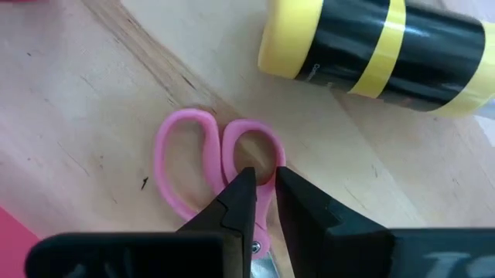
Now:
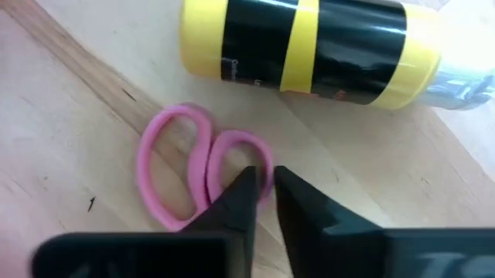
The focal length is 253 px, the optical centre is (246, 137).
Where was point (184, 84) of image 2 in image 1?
[243, 76]
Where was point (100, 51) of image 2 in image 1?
[164, 37]
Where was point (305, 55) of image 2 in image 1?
[385, 66]
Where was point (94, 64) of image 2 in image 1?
[157, 49]
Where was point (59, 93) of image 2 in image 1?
[120, 76]
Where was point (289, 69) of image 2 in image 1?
[366, 76]
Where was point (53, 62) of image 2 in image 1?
[116, 44]
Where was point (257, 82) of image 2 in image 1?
[329, 84]
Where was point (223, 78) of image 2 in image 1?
[296, 77]
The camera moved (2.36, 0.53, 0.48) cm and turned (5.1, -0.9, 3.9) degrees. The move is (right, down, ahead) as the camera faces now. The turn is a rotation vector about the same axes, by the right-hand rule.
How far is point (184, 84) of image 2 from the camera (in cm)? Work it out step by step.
In image 1: (243, 76)
Lens distortion: small
Without the rotation = (243, 76) rotated by (-5.1, 0.9, -3.9) degrees = (244, 100)
Parallax in x = 244 - 184 = 60 px
Pixels from centre = 244 - 246 = -2 px
Depth = (focal length * move right - pixels from centre * move ahead) / parallax = (253 * 2.36 - (-2) * 0.48) / 60 = (597.08 - (-0.96)) / 60 = 598.04 / 60 = 10.0 cm
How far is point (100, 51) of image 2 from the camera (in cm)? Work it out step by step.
In image 1: (164, 37)
Lens distortion: small
Without the rotation = (164, 37) rotated by (-5.1, 0.9, -3.9) degrees = (165, 68)
Parallax in x = 165 - 100 = 65 px
Pixels from centre = 165 - 246 = -81 px
Depth = (focal length * move right - pixels from centre * move ahead) / parallax = (253 * 2.36 - (-81) * 0.48) / 65 = (597.08 - (-38.88)) / 65 = 635.96 / 65 = 9.8 cm
